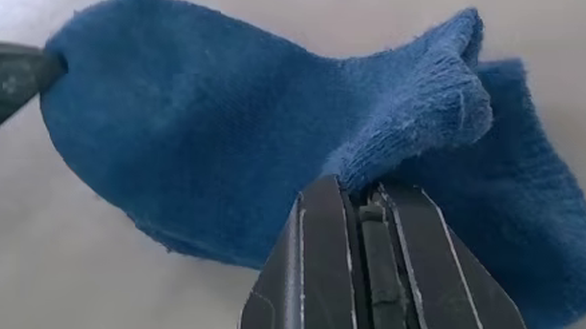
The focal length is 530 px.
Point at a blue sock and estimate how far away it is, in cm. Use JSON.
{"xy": [194, 118], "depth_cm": 14.8}
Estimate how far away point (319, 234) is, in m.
0.071
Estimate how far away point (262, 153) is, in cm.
14.7
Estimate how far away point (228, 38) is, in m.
0.163
